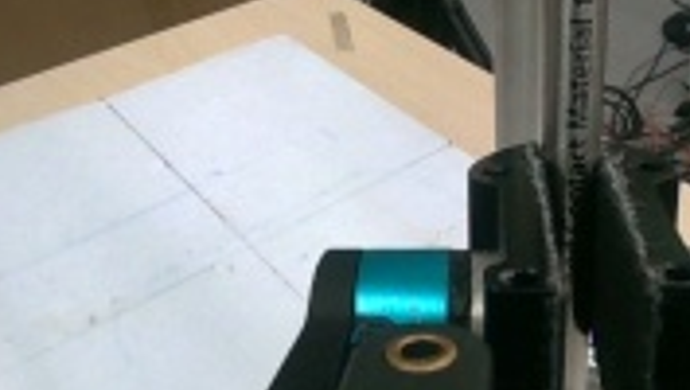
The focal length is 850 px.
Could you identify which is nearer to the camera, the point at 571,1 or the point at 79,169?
the point at 571,1

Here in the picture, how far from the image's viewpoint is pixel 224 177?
1.596 feet

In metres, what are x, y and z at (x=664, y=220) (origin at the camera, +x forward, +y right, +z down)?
(0.084, 0.033, 0.003)

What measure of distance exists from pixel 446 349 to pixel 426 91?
19.80 inches

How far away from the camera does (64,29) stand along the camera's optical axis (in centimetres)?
182.5

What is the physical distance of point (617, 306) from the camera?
0.087 metres

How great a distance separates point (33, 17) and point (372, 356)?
1.860m

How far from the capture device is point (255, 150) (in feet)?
1.653

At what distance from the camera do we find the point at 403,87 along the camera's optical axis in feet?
1.866

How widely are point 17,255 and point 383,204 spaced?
0.605ft

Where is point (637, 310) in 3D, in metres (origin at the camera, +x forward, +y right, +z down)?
(0.079, 0.028, 0.011)

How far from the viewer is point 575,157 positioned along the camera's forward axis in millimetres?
102

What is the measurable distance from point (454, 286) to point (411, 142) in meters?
0.407

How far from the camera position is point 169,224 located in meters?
0.459

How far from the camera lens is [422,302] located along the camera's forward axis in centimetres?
8.6

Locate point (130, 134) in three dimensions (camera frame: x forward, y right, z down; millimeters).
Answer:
(535, -125, -37)

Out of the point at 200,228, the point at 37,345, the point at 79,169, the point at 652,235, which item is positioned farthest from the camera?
the point at 79,169

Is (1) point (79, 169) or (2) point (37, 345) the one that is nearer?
(2) point (37, 345)

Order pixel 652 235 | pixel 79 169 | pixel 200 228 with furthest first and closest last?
pixel 79 169
pixel 200 228
pixel 652 235

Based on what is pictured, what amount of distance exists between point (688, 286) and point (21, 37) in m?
1.870

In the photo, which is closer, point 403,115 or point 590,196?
point 590,196

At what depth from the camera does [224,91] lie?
1.847ft

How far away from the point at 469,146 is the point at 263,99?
0.472 ft
